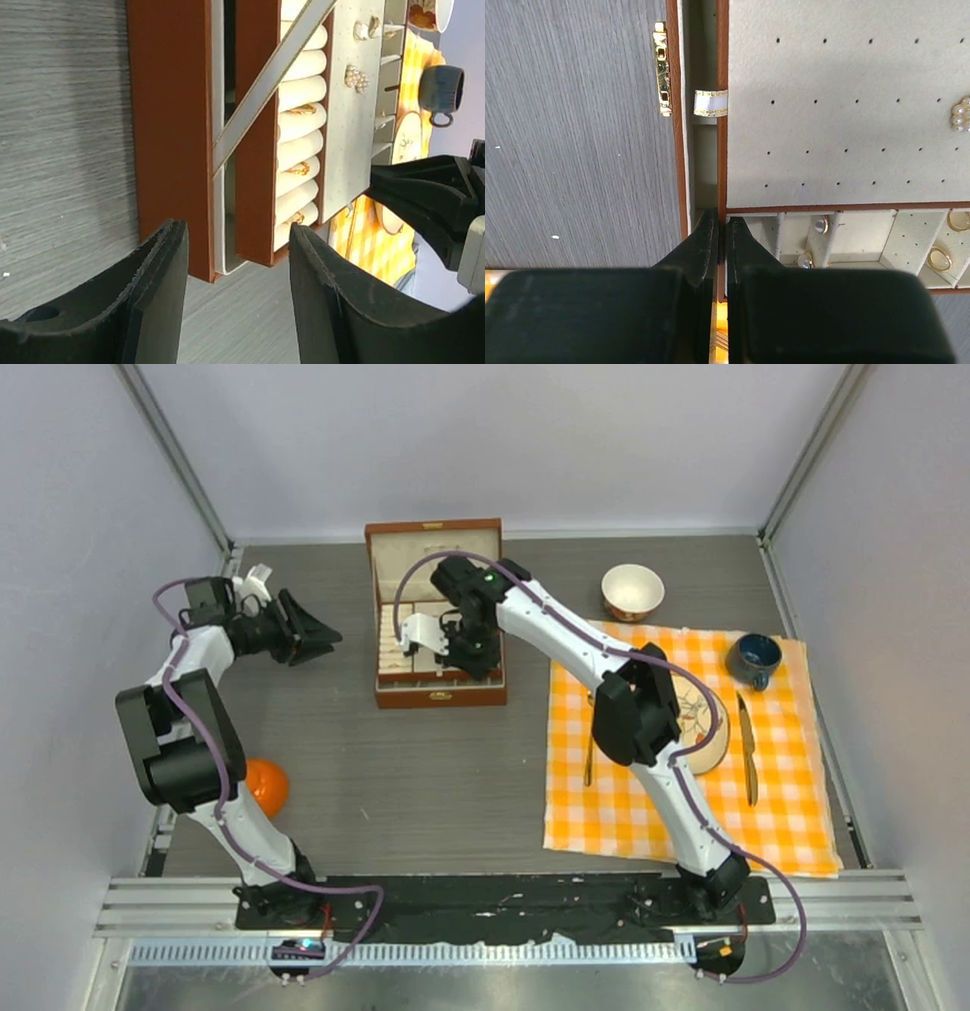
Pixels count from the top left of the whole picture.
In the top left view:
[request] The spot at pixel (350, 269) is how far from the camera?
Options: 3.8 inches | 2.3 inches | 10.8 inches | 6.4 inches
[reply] 3.8 inches
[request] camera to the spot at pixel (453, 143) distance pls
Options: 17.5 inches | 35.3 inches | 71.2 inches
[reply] 35.3 inches
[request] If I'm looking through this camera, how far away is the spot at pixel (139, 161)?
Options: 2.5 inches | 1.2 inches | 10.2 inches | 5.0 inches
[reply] 10.2 inches
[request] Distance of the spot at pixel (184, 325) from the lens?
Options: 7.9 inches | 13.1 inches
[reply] 13.1 inches
